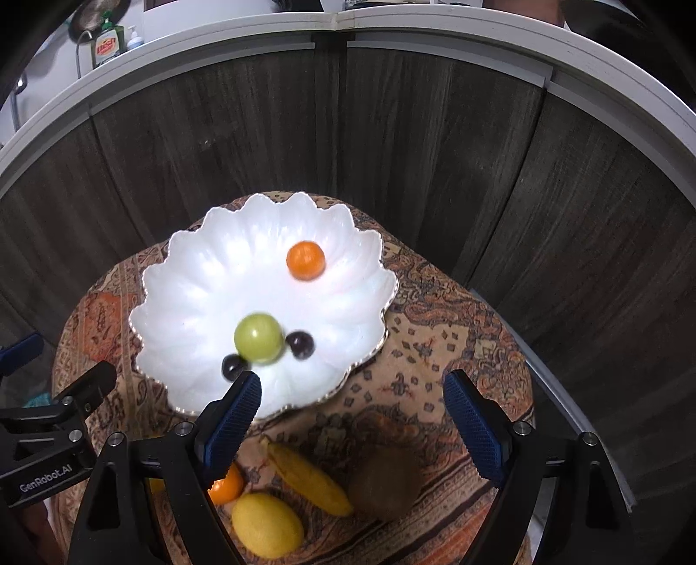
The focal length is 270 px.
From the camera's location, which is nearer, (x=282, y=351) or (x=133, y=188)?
(x=282, y=351)

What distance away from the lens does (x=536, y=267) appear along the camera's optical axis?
0.273 meters

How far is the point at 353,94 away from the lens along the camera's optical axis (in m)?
0.380

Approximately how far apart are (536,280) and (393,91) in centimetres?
33.5

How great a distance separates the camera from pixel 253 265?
13.17 inches

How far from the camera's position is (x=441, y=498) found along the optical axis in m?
0.186

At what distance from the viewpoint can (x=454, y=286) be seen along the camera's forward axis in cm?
33.7

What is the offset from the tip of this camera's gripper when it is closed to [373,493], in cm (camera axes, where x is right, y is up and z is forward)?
(1.4, -10.7, 3.1)

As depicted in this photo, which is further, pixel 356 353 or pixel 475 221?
pixel 475 221

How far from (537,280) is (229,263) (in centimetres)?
39.9

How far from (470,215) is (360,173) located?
25.3 cm

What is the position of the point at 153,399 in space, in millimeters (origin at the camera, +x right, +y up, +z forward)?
(-223, -113, 225)

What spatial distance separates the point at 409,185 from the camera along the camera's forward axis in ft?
1.296

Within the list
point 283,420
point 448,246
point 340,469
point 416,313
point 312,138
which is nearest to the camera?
point 340,469

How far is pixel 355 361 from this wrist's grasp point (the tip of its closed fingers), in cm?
8.8

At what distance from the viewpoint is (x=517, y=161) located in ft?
0.737

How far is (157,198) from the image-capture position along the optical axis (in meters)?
0.365

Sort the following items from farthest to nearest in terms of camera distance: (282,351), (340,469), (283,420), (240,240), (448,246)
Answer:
1. (448,246)
2. (240,240)
3. (282,351)
4. (283,420)
5. (340,469)

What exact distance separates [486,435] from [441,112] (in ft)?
1.165

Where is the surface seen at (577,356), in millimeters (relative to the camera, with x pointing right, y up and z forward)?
(298, -76, 256)

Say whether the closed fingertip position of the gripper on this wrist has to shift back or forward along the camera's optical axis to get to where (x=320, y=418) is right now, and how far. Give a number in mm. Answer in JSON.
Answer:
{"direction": "forward", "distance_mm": 106}

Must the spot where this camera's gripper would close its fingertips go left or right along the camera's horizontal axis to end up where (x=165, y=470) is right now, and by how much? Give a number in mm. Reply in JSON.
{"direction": "left", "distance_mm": 51}

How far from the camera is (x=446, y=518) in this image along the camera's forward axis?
172mm

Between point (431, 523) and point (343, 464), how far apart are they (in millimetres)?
102

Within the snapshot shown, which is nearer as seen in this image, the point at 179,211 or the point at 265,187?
the point at 179,211

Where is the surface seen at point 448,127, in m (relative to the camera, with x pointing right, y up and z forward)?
(0.123, 0.220, 0.276)

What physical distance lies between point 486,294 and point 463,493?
0.919 feet
